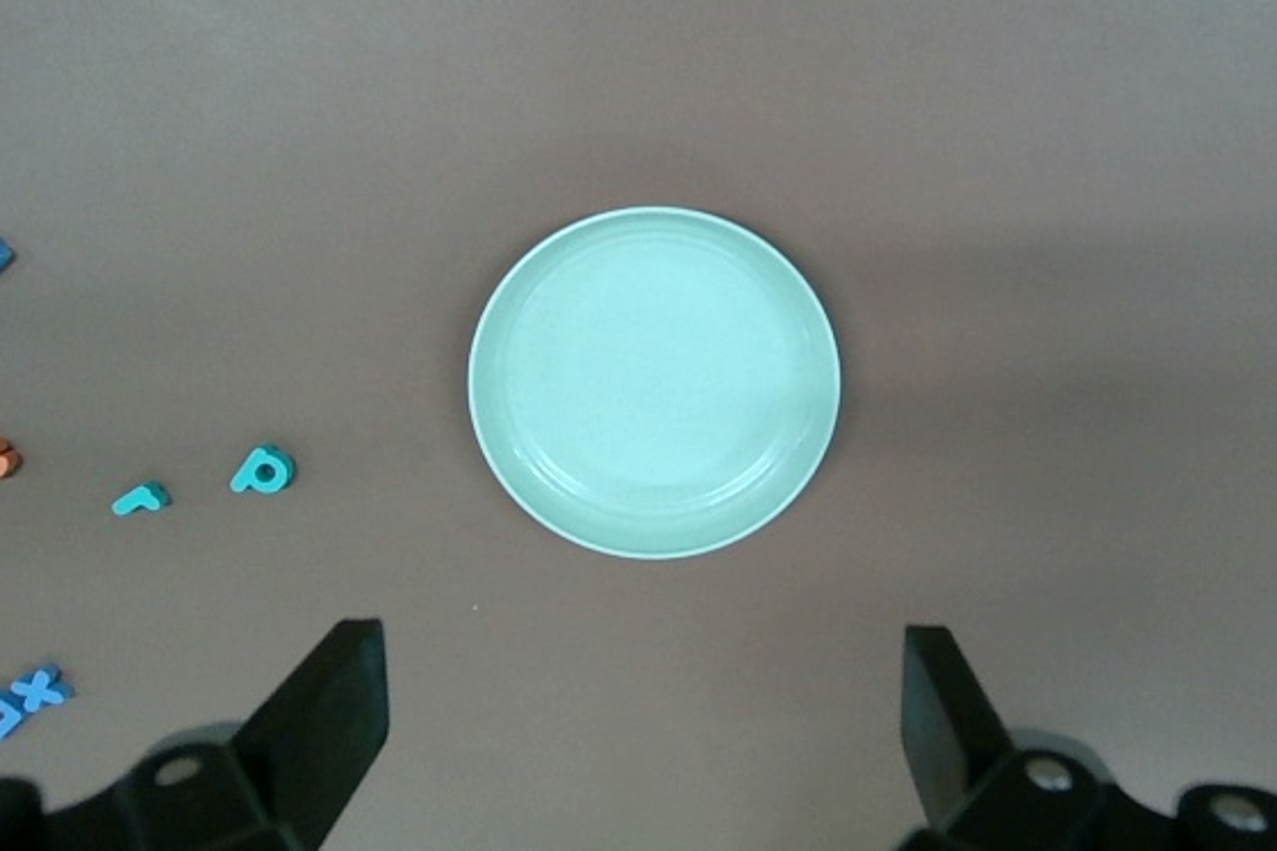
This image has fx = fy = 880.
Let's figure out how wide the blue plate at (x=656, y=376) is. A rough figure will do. 20 centimeters wide.
